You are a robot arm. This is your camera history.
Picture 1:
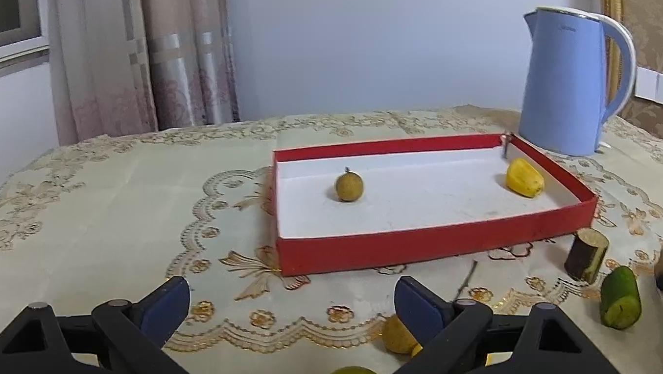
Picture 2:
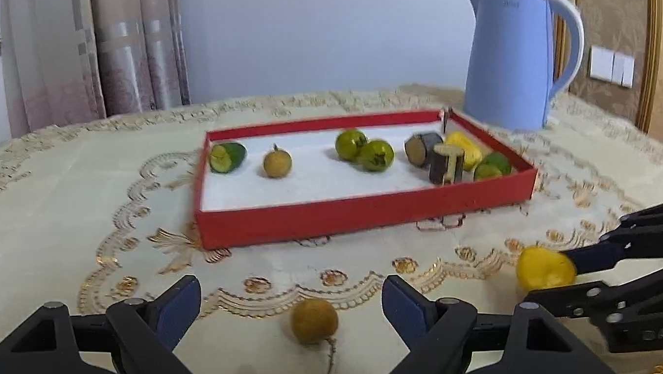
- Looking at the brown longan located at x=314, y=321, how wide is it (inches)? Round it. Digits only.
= 1
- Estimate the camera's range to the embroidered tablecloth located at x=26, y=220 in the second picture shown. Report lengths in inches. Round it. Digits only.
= 13
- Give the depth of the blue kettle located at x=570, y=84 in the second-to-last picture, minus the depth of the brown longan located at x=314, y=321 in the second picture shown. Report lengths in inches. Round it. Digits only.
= 9
